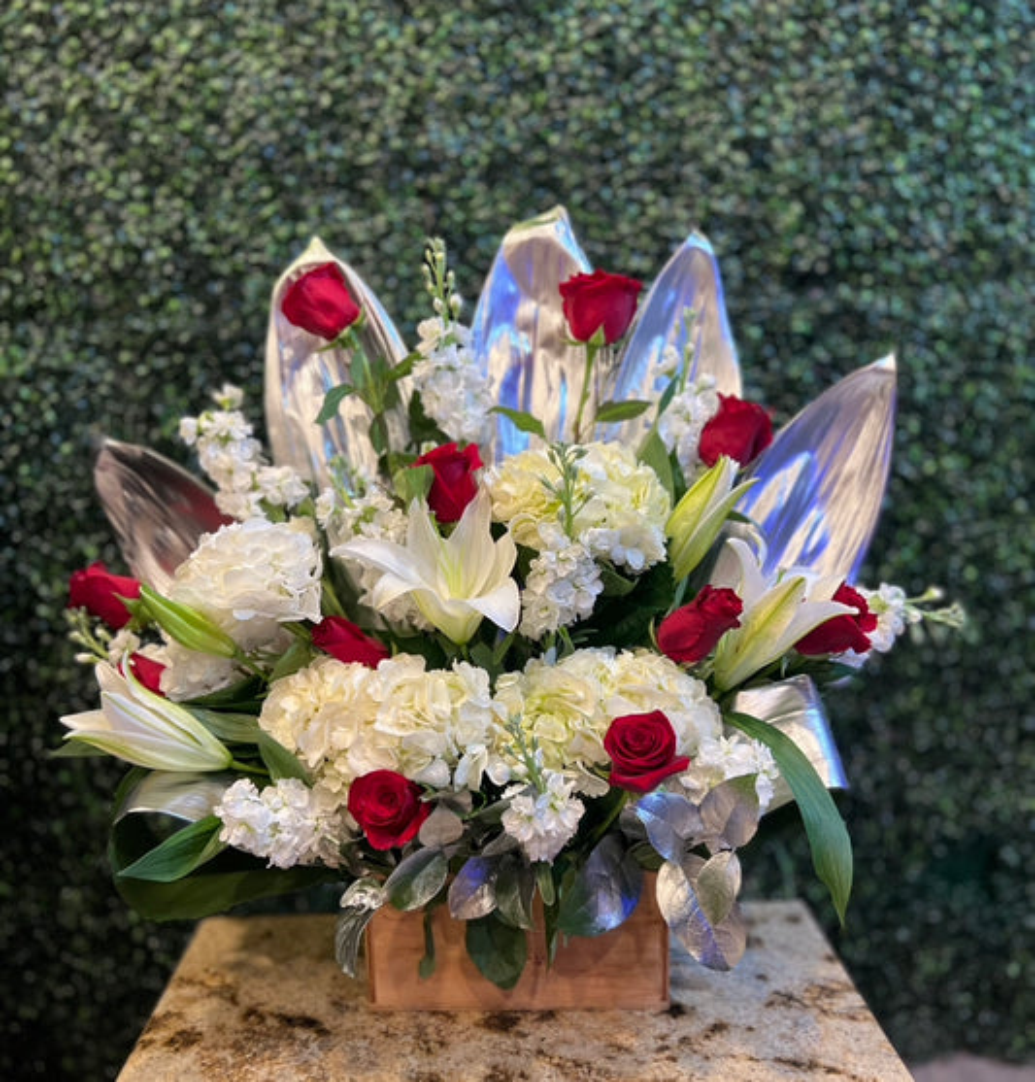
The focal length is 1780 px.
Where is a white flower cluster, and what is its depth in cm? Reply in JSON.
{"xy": [389, 721], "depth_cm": 112.5}
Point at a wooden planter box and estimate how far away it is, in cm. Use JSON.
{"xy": [538, 983], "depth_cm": 127.6}
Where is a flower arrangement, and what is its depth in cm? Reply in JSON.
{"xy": [490, 612], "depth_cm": 112.9}
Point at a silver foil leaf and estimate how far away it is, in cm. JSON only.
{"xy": [531, 331], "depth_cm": 137.2}
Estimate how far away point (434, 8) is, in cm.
159.8
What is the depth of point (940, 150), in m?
1.632
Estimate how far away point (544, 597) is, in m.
1.165
